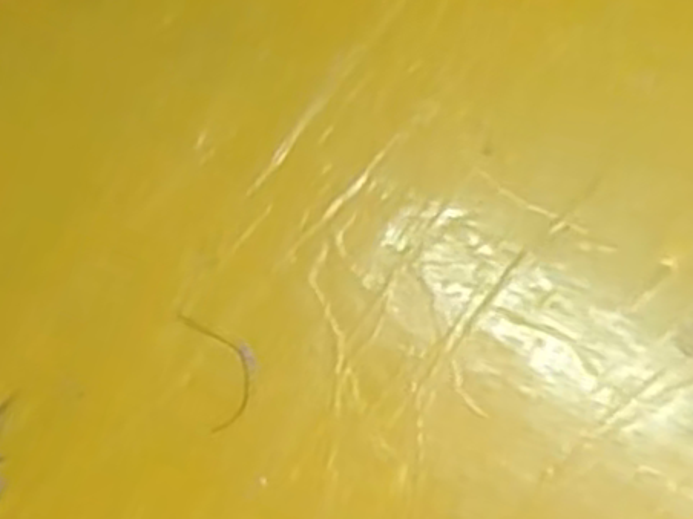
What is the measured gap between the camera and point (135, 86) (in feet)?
1.543

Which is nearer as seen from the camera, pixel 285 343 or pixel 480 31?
pixel 285 343

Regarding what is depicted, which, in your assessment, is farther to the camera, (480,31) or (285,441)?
(480,31)

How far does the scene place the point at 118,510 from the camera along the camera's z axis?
15.72 inches

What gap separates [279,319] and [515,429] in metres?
0.102

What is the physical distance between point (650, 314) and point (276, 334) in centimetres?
14.8

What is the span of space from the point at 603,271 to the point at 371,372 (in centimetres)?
10.1

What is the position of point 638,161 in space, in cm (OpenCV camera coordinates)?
(12.2, -4.2, 43.9)

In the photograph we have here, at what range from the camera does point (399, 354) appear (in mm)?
414

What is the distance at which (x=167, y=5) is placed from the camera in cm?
49.1

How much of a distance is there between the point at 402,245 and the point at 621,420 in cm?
10.8

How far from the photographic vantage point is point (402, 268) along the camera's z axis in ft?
1.396

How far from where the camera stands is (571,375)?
15.99 inches

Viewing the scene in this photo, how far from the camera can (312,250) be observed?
43.4cm

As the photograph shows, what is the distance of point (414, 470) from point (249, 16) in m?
0.226

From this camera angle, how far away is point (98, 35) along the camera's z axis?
0.482 m

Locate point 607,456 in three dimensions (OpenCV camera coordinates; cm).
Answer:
(9.6, 7.2, 39.4)

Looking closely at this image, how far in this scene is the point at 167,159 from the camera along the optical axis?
45.2cm

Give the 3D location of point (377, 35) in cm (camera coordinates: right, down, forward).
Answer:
(1.4, -10.2, 46.9)

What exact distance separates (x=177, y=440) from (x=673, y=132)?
24.1cm
